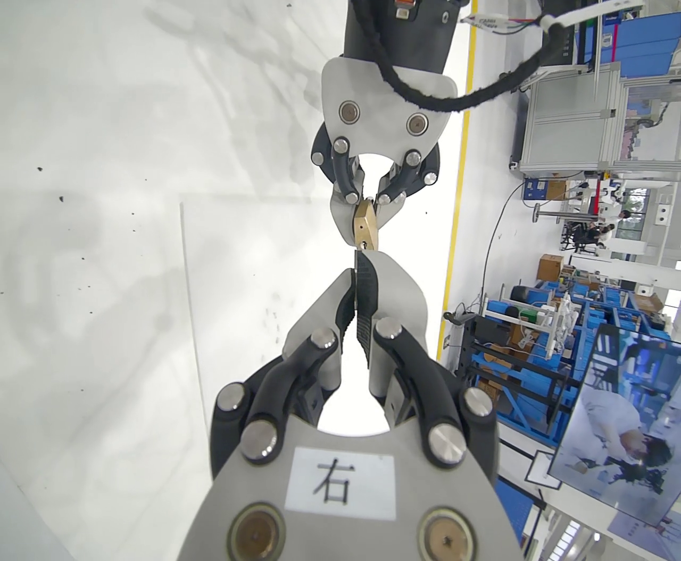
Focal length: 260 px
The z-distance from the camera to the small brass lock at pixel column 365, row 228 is 0.17 meters.
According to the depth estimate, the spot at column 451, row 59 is 0.37 meters from the camera.
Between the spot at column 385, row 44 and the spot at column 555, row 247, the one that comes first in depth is the spot at column 385, row 44.
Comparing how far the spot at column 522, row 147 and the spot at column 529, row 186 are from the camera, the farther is the spot at column 529, row 186.
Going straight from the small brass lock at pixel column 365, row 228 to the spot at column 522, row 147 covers 3.39 meters.
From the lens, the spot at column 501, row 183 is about 2.67 meters away.
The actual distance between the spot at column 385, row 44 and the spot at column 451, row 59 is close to 0.36 meters.
